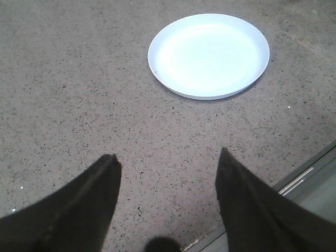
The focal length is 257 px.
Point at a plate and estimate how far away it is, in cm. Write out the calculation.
Position in the image: (209, 55)
Edge pixels: (147, 57), (269, 57)
Size in the image = 269 - 147 = 122 px
Actual size ≈ 18.2 cm
Distance = focal length × actual size / size in the image = 257 × 18.2 / 122 = 38.3 cm
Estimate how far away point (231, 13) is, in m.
0.47
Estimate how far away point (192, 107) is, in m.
0.36
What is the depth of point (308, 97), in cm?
35.1
